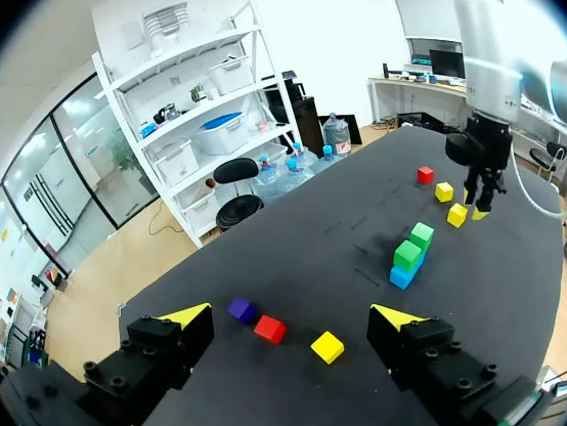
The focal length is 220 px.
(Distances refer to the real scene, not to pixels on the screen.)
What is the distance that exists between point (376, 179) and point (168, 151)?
1.355m

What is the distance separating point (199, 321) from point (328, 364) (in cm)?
22.3

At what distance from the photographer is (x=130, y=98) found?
4.024ft

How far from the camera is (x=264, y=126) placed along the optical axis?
166.9 cm

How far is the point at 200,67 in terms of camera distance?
1407mm

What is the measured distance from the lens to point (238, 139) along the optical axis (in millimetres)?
1465

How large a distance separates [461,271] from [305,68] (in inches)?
91.43

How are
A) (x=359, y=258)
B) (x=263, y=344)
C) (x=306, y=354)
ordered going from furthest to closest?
(x=359, y=258)
(x=263, y=344)
(x=306, y=354)

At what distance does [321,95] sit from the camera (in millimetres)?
2144

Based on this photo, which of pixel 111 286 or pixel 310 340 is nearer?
pixel 310 340

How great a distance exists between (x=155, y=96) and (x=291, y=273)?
1.795 meters

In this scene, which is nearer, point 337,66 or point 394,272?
point 394,272

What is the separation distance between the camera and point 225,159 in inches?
57.17

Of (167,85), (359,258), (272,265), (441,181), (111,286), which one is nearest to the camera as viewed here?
(359,258)

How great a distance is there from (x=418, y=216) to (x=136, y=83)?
194.0 cm

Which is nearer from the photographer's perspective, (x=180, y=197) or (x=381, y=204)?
(x=381, y=204)

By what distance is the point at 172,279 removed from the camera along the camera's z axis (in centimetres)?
42.9

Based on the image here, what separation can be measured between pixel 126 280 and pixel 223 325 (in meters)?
2.023

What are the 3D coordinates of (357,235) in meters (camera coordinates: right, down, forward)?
(0.138, 0.040, 0.384)

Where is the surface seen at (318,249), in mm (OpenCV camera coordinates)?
(64, 66, 386)

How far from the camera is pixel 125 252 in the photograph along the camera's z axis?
2022 millimetres

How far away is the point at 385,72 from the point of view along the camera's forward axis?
197.6cm

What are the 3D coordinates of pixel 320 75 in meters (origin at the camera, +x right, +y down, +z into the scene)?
(0.396, -1.531, 2.008)
